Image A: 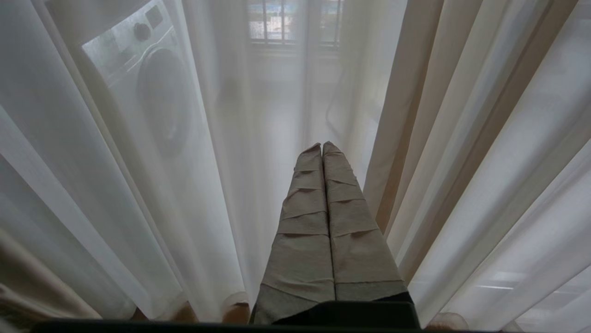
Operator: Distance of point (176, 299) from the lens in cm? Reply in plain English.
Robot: Roughly 107.9 cm from the viewpoint.
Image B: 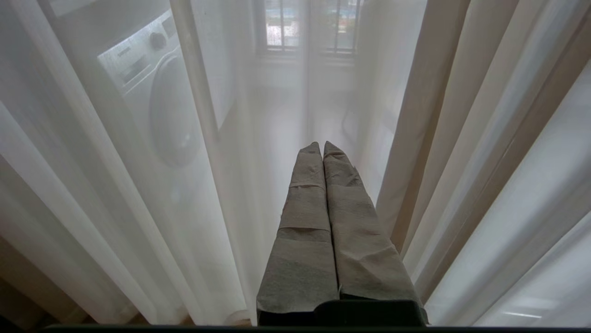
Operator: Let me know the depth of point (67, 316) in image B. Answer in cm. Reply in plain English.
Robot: The camera is 103.8 cm from point (67, 316) in image B.
